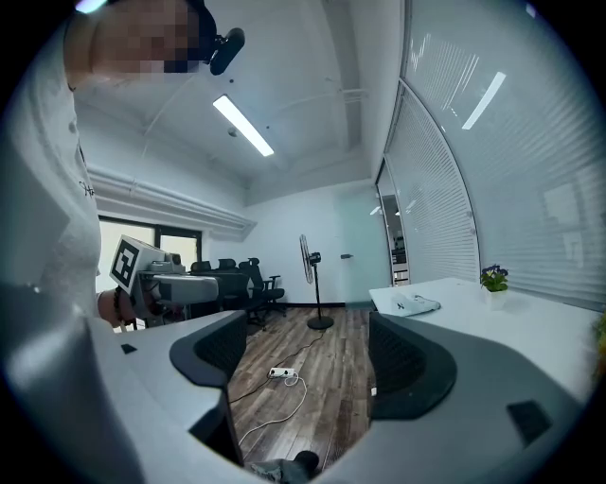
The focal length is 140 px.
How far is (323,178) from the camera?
301.4cm

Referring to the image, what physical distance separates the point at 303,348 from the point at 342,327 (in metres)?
0.691

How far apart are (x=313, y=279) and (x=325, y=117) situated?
3.143 meters

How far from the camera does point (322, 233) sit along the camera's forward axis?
9.431 feet

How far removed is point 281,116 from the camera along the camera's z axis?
203.1 centimetres

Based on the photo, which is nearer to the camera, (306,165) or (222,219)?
(222,219)

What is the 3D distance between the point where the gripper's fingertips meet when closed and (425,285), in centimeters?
97.1

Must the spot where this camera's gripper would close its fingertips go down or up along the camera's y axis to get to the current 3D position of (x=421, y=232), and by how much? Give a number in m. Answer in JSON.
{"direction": "up", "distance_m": 0.157}

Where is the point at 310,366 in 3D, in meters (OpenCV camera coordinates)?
(0.051, 1.223, 1.156)

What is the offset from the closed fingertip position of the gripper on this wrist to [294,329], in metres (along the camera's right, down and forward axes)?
(-0.159, 1.268, 1.875)

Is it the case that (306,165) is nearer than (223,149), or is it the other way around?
(223,149)

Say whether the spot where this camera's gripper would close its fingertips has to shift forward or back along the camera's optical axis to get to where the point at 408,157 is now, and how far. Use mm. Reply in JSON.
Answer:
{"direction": "forward", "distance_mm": 1014}

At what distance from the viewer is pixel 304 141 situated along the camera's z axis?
2.730 metres

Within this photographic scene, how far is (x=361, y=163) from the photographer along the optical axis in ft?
9.142

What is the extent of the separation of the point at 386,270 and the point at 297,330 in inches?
74.25

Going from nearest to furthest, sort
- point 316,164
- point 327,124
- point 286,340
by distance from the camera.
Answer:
point 286,340 → point 327,124 → point 316,164

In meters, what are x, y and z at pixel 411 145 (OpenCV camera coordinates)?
(0.988, -0.910, 0.994)

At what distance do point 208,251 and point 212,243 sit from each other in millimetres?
212

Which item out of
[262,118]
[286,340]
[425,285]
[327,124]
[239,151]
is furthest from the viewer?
[239,151]

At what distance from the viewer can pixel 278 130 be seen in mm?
2345

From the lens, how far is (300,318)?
7.845 feet

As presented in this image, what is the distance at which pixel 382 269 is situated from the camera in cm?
247.4

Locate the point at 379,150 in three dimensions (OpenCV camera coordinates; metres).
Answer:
(1.148, -1.426, 1.848)

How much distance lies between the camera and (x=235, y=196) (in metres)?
3.314

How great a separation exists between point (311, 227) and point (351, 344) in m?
2.187

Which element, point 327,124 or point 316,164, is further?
point 316,164

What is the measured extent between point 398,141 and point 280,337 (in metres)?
2.845
